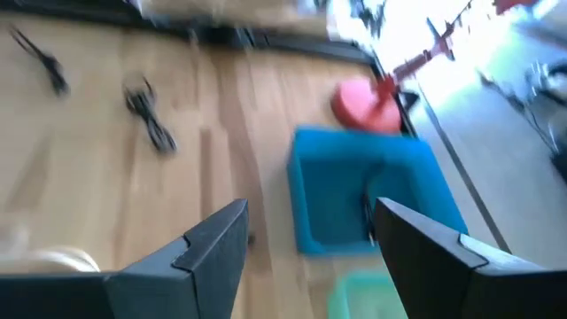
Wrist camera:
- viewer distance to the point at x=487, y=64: 304.3 centimeters
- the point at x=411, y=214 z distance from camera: 8.9 centimeters
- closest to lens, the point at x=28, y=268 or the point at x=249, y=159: the point at x=28, y=268
